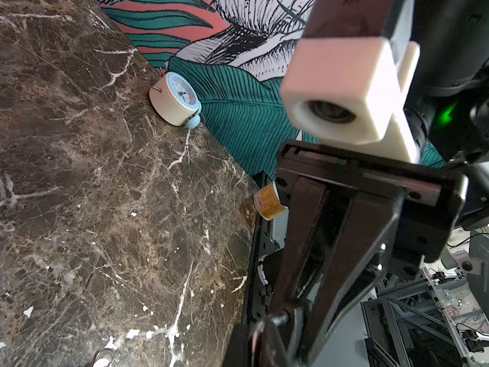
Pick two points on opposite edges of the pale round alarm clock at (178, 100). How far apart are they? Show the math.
Real size ≈ 8.6 cm
Edge pixels: (161, 116), (193, 88)
Size in the image = √((193 − 161)² + (116 − 88)²) = 43 px
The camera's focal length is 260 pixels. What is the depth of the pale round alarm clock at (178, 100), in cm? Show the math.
Depth = focal length × real size / size in the image = 260 × 8.6 / 43 = 52.0 cm
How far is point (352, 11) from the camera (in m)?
0.084
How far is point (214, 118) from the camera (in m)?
0.692
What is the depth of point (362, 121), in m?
0.088
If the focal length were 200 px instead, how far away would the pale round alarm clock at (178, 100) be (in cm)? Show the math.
Depth = focal length × real size / size in the image = 200 × 8.6 / 43 = 40.0 cm
